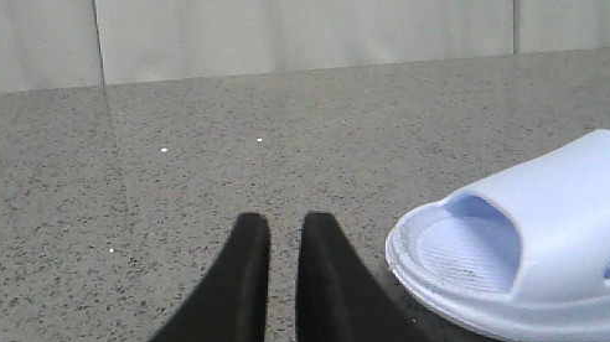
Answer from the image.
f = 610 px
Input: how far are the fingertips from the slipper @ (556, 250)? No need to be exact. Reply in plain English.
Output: That's about 0.16 m.
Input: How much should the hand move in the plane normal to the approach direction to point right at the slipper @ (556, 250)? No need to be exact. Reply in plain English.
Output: It's 0.11 m right and 0.07 m down.
